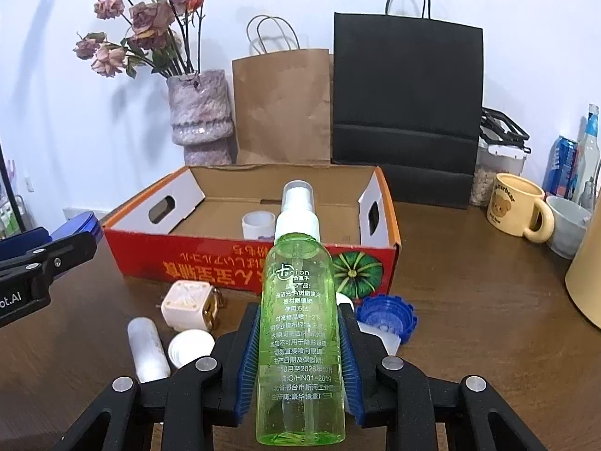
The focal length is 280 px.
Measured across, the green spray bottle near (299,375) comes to 0.028 metres.
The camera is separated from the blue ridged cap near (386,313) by 0.230 metres.
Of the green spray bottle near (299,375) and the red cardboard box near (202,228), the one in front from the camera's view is the green spray bottle.
